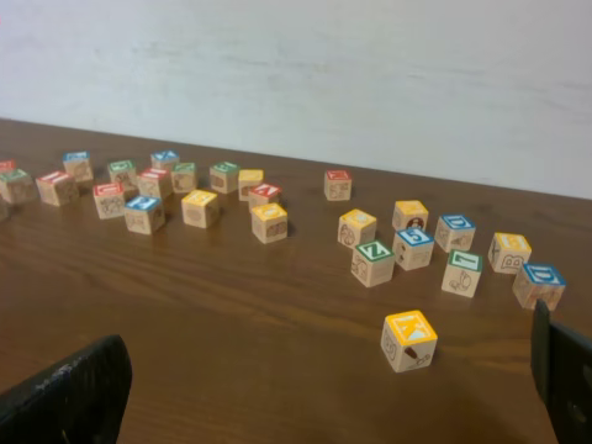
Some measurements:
(1) What distance is the wall at (327, 74) from the camera at in cm? Answer in JSON.
Solution: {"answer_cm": 57.3}
(2) whether point (323, 260) is farther from the viewer than point (583, 228)
Answer in JSON.
Solution: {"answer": false}
(3) depth from camera for point (148, 141)
Answer in cm. Answer in JSON.
Solution: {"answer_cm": 69.3}
(4) Report the depth value at point (301, 295). Answer in cm. Answer in JSON.
Solution: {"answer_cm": 37.1}
(5) I want to know how far point (69, 197) is from the camera. Answer in cm. Answer in JSON.
Solution: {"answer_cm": 50.4}
